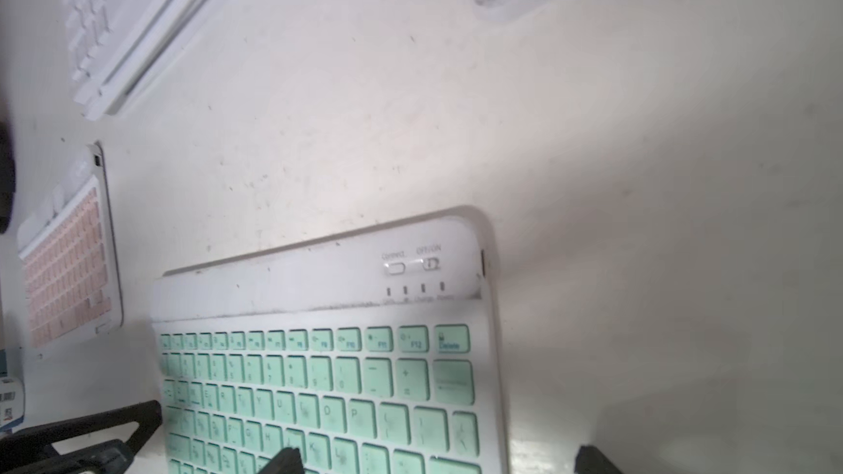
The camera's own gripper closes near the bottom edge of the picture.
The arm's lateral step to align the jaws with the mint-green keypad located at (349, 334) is 4 centimeters left.
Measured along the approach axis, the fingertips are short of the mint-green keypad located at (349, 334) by 6 centimeters.
